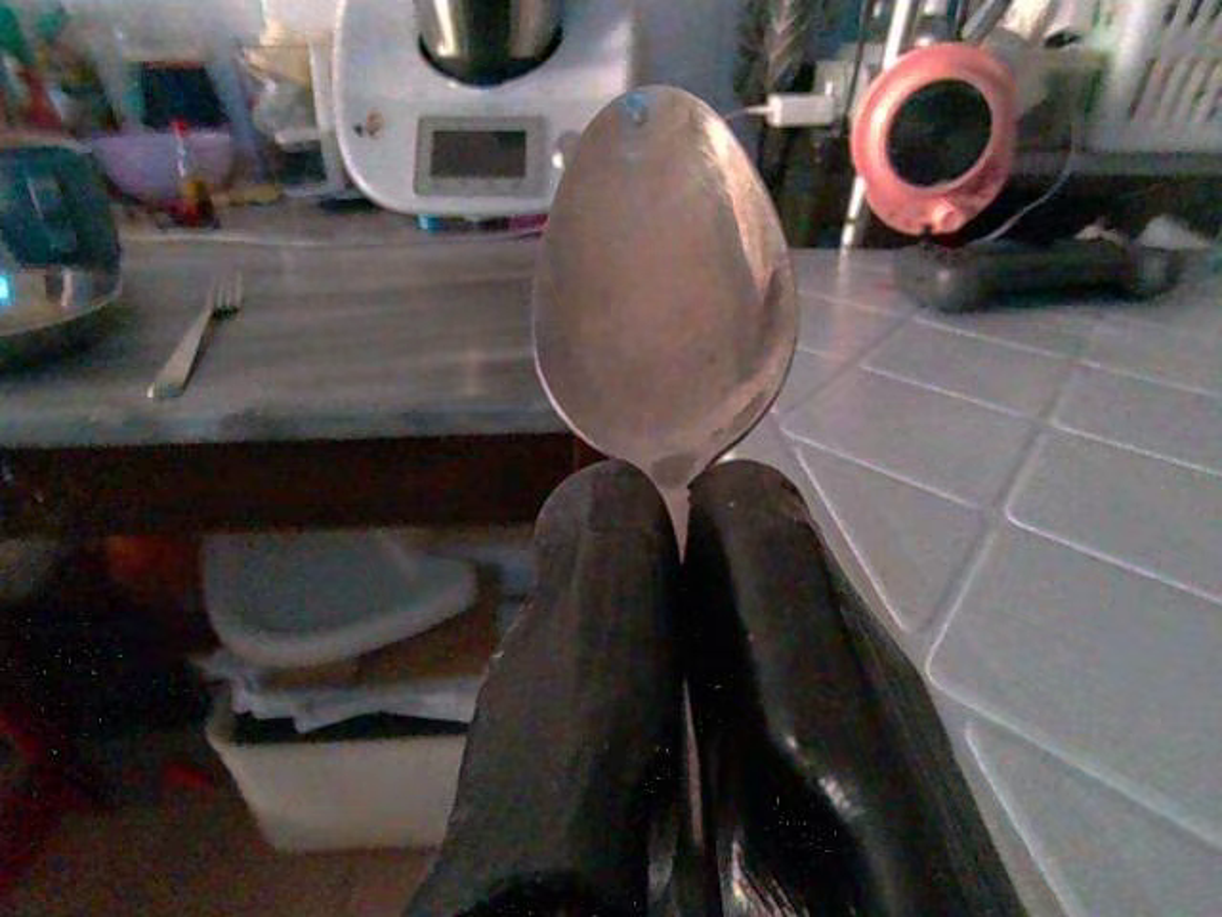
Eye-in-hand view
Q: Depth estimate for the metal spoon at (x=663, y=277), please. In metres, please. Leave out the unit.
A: 0.121
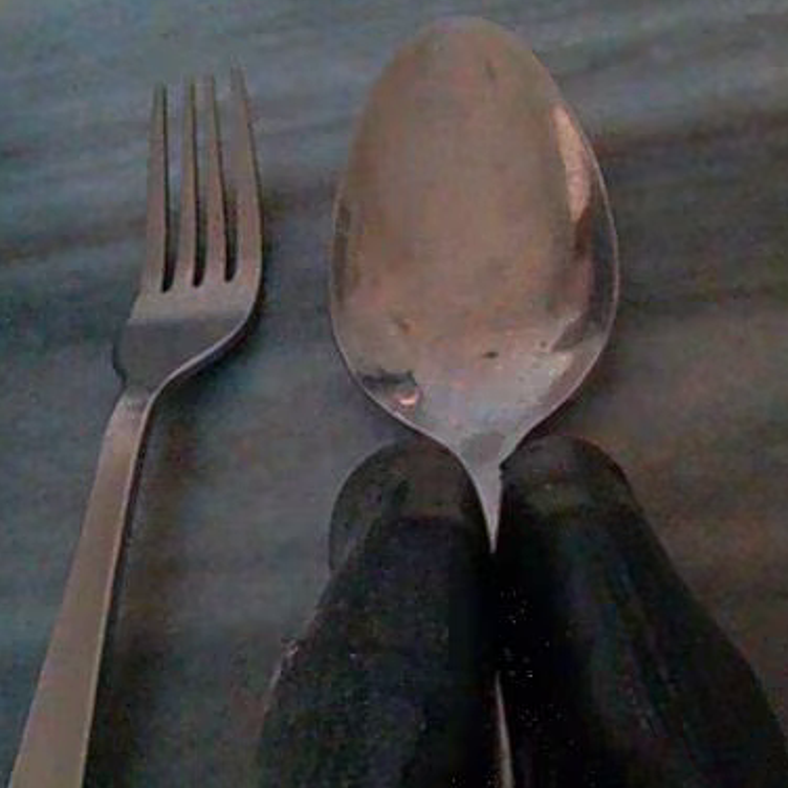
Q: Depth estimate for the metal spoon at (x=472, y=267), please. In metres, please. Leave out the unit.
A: 0.123
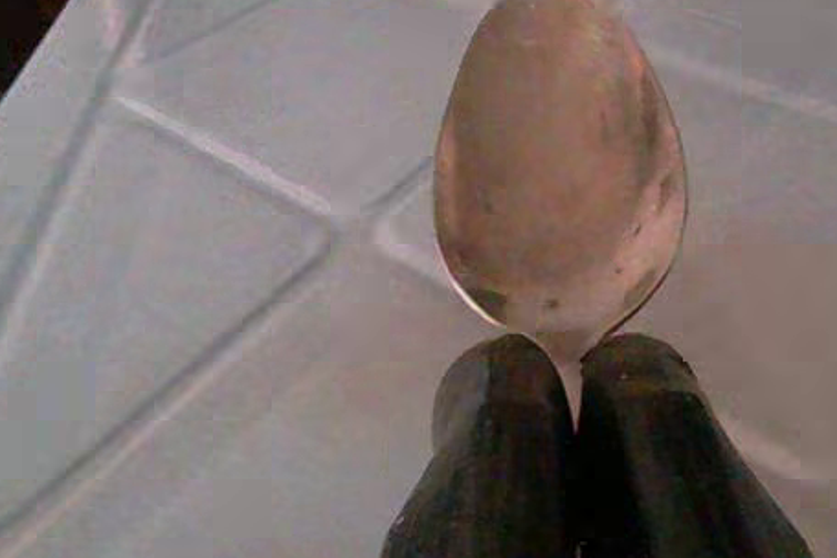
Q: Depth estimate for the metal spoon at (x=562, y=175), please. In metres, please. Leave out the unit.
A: 0.113
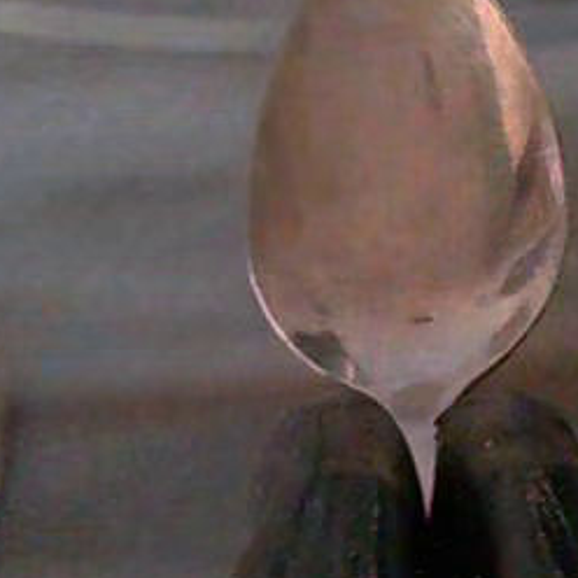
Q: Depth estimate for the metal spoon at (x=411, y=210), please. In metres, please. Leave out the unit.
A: 0.121
